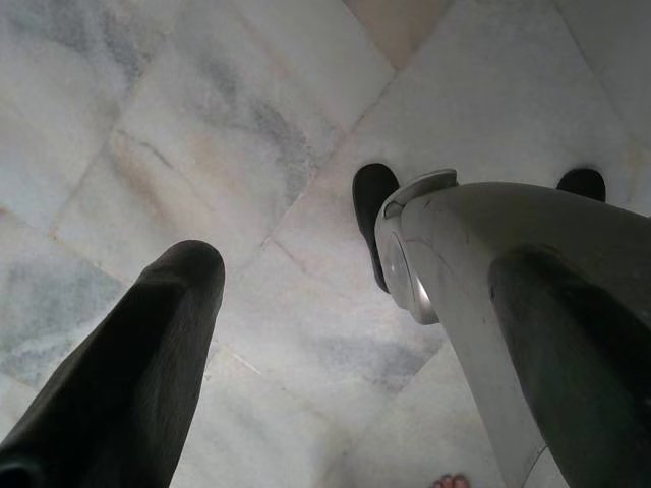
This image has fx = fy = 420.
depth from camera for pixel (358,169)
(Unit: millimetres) 576
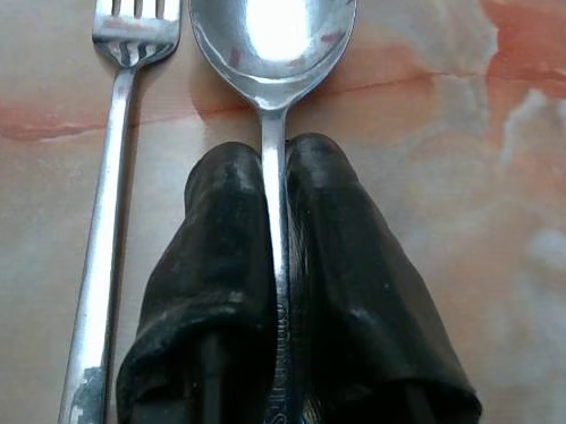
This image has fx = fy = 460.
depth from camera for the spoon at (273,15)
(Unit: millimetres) 118
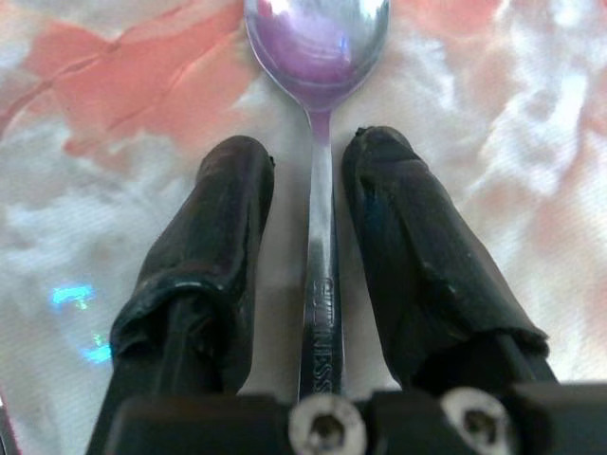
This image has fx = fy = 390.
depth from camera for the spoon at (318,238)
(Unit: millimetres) 91
